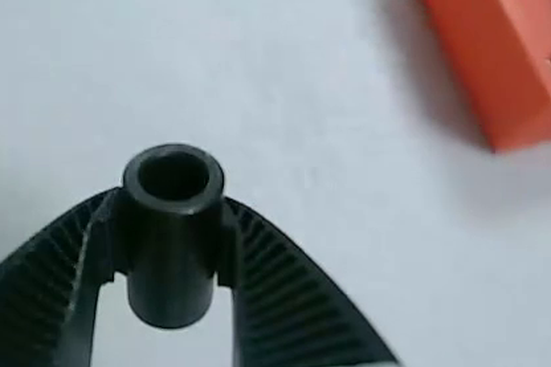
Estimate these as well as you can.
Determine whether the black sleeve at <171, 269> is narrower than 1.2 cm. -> No.
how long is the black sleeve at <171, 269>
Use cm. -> About 4.4 cm.
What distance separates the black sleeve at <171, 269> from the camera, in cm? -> It's about 12.5 cm away.
